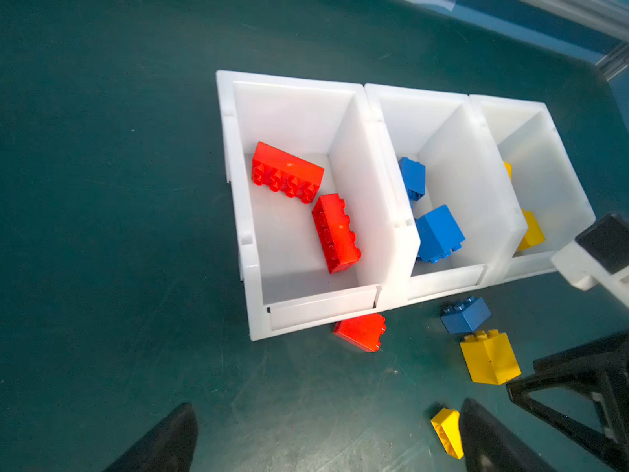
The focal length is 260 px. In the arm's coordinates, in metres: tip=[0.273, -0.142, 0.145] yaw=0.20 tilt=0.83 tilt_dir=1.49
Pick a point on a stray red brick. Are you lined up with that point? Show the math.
Stray red brick: pixel (360, 332)
Spot straight below the gripper: (275, 374)
Gap right in the picture ~ 0.070 m
Gap up in the picture ~ 0.031 m
Picture right, in the arm's axes = (cos(yaw), sin(yaw)) = (cos(0.20), sin(0.20)) = (0.980, 0.199)
Picture up, in the arm's axes = (-sin(yaw), cos(yaw)) = (-0.199, 0.980)
Move = gap right * picture right + gap up * picture up = 0.070 * (0.980, 0.199) + 0.031 * (-0.199, 0.980) = (0.062, 0.044) m
Goal = tip + move = (0.273, -0.142) + (0.062, 0.044) = (0.335, -0.098) m
Length of the move = sqrt(0.062**2 + 0.044**2) = 0.076 m
Lined up (within 0.02 m)? 0.076 >= 0.02, so no
